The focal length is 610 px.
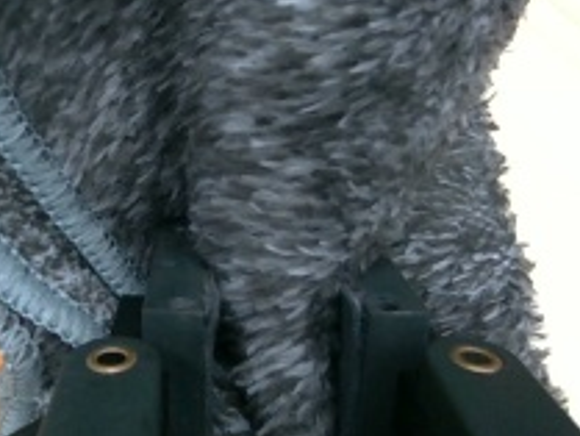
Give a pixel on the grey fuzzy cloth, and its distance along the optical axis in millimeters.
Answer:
(245, 70), 78 millimeters

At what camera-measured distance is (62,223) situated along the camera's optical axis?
0.081 meters

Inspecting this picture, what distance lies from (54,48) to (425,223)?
64 millimetres

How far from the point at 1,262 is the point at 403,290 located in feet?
0.178

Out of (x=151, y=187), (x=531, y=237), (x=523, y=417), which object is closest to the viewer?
(x=523, y=417)

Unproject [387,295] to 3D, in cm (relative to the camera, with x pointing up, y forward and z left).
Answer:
(-1.0, 8.1, -1.2)

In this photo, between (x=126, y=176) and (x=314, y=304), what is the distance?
3.2 cm

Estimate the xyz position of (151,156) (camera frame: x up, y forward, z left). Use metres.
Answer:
(0.009, 0.086, 0.020)

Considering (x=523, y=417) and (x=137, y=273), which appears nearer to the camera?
(x=523, y=417)

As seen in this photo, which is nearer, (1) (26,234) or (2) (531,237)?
(1) (26,234)

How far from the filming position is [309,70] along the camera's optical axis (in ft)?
0.256

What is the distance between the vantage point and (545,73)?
0.249 meters

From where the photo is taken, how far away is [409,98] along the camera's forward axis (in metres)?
0.084

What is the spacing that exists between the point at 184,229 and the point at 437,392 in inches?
1.70

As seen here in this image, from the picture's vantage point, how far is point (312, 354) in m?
0.083

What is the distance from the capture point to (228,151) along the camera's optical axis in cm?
8.1

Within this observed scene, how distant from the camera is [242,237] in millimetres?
83

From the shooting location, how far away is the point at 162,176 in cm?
8.8
